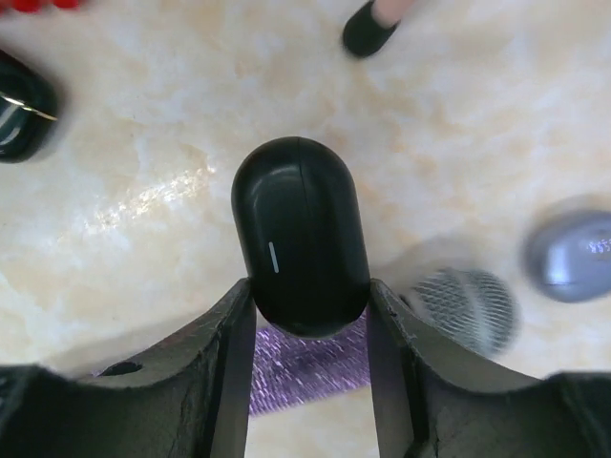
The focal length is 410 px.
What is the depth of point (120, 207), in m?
0.20
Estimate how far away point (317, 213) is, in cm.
12.2
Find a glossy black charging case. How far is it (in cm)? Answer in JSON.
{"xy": [295, 202], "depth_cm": 12.2}
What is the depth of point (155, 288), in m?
0.21
